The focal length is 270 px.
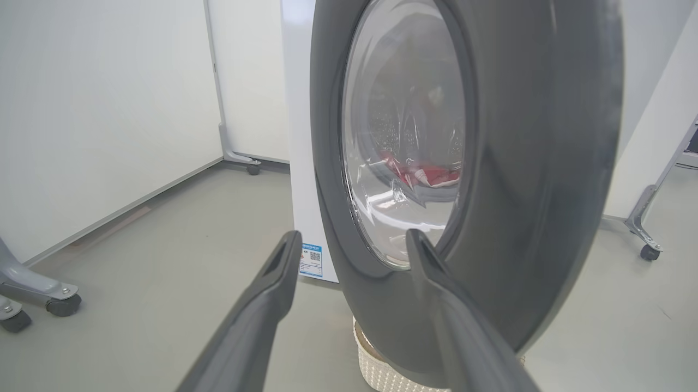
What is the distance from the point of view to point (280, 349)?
1.806 feet

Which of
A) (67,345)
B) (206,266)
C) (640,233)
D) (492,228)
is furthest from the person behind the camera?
(640,233)

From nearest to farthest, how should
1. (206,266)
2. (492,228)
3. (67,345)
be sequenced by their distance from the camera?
(492,228) → (67,345) → (206,266)

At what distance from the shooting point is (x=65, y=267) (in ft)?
2.261

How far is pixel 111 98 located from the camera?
74.0cm

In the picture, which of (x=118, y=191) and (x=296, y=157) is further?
(x=118, y=191)

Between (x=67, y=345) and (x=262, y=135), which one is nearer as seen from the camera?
(x=67, y=345)

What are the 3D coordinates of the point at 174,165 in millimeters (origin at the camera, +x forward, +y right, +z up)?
(1012, -678, 174)

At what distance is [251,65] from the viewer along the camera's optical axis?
1.029 metres

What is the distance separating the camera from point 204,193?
1.097 meters

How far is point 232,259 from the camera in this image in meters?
0.775

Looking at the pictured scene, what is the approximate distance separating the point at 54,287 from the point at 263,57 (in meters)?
0.936

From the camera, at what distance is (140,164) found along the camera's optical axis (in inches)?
34.50

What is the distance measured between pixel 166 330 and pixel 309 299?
12.47 inches

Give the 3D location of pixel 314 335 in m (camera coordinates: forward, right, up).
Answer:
(0.585, -0.078, -0.275)

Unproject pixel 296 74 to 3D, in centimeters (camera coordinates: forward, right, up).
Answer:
(45.3, -9.1, 23.3)

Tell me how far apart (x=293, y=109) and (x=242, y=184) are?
79.6cm

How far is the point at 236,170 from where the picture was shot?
130.7cm

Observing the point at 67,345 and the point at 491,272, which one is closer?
the point at 491,272

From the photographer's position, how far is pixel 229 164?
1371 mm

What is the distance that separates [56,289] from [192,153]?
67.5cm

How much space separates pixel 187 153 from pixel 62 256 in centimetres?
52.1

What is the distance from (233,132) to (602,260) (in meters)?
1.529
